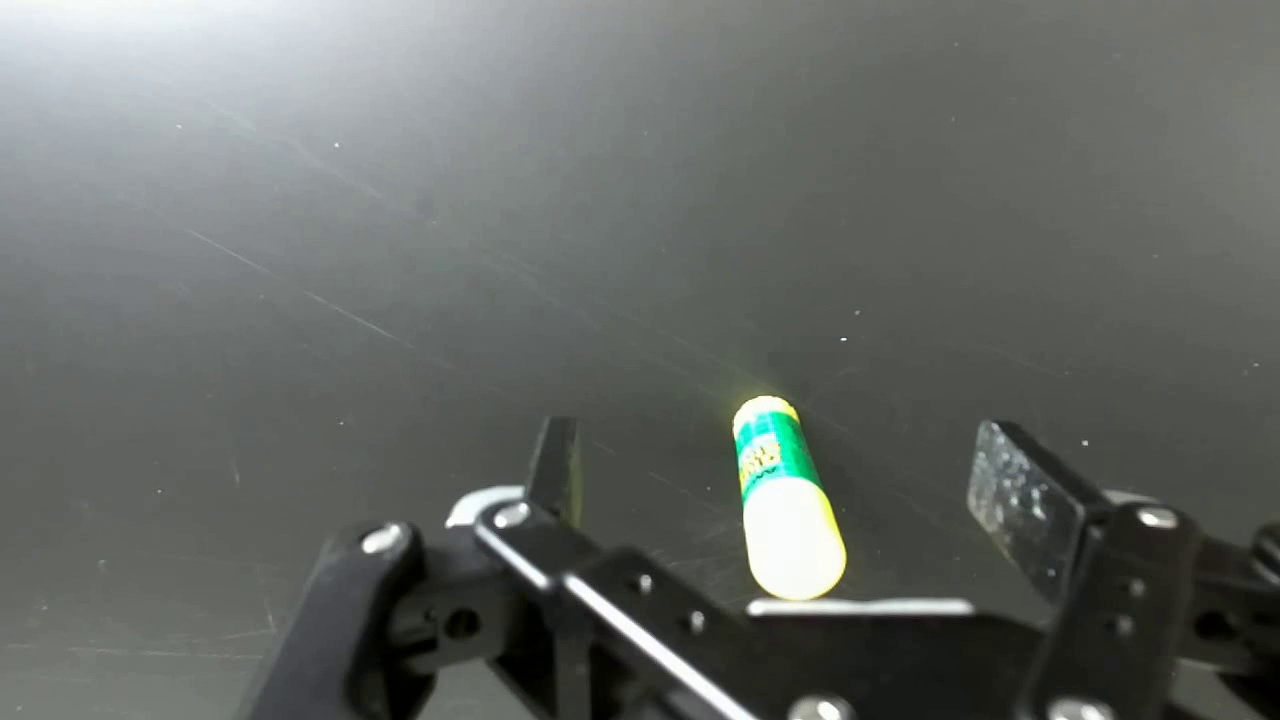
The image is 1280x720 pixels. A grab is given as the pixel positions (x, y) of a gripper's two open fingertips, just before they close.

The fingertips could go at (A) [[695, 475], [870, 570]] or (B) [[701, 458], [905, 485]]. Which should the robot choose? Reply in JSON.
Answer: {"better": "A", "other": "slips"}

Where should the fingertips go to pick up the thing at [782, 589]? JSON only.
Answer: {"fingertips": [[715, 529], [863, 502]]}

